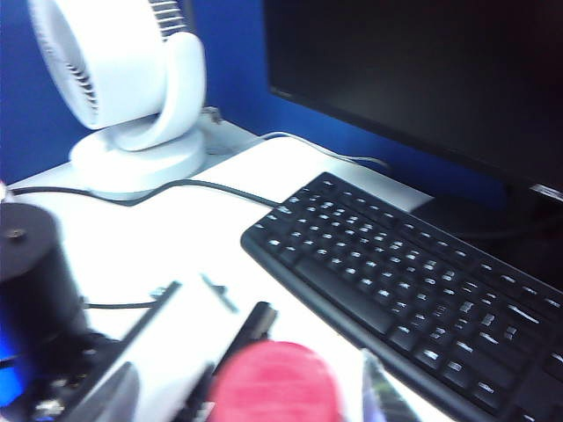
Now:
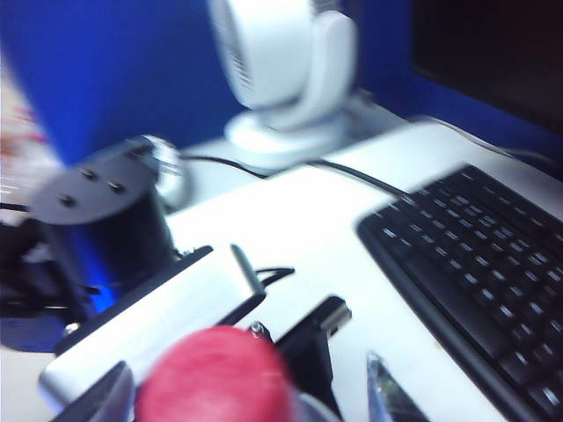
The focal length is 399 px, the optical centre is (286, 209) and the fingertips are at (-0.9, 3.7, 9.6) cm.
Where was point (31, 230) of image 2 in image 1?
out of view
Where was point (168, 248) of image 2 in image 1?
[80, 303]
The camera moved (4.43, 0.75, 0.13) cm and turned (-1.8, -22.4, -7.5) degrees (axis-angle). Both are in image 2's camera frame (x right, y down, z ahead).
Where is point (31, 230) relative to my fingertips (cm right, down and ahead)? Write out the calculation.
In image 1: out of view, so can't triangulate
Depth ≈ 25.2 cm
Right of the camera = (x - centre x) × depth / focal length = (31 - 286) × 25.2 / 399 = -16.1 cm
Down from the camera = (y - centre y) × depth / focal length = (230 - 209) × 25.2 / 399 = 1.3 cm
Offset = (right, down, depth) - fingertips = (-16.1, 1.3, 25.2) - (-0.9, 3.7, 9.6) = (-15.2, -2.4, 15.6) cm
Is that point where the fingertips would close? no
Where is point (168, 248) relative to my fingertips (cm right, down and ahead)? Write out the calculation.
In image 1: (80, 303)
Lens distortion: small
Without the rotation = (80, 303) rotated by (1.8, 22.4, 7.5) degrees = (244, 265)
Disparity in x = 244 - 168 = 76 px
Pixels from centre = 244 - 286 = -42 px
Depth = (focal length × move right - pixels from centre × move ahead) / disparity = (399 × 4.43 - (-42) × 0.13) / 76 = (1767.57 - (-5.46)) / 76 = 1773.03 / 76 = 23.3 cm
Right of the camera = (x - centre x) × depth / focal length = (168 - 286) × 23.3 / 399 = -6.9 cm
Down from the camera = (y - centre y) × depth / focal length = (248 - 209) × 23.3 / 399 = 2.3 cm
Offset = (right, down, depth) - fingertips = (-6.9, 2.3, 23.3) - (-0.9, 3.7, 9.6) = (-6.0, -1.4, 13.7) cm
Is that point where the fingertips would close? no
